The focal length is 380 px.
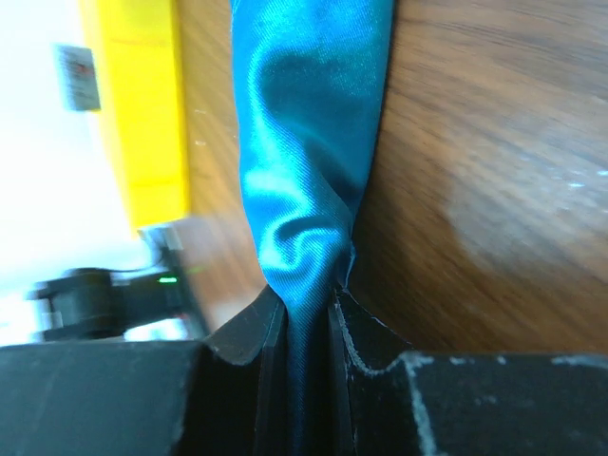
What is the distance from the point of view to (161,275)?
48.8 centimetres

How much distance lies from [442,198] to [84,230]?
2.568ft

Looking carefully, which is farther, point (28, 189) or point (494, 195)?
point (28, 189)

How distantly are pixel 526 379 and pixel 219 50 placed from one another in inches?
10.42

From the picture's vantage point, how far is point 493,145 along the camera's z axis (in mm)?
93

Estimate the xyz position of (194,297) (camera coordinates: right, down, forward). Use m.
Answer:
(-0.150, 0.082, 0.478)

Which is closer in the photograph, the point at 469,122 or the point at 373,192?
the point at 469,122

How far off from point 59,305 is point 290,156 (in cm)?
40.9

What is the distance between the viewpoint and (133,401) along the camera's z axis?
31 millimetres

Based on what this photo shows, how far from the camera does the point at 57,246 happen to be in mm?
719

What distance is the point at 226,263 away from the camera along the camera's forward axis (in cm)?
33.0

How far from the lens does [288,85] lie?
111 mm

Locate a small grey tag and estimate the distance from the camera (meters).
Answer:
[81, 76], 0.400 meters

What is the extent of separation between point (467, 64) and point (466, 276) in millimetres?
57

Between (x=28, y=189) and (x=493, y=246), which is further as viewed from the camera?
(x=28, y=189)

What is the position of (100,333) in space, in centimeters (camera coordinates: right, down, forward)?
(-23.2, 11.0, 40.6)

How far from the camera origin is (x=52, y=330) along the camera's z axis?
39.2 centimetres

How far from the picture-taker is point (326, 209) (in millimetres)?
110
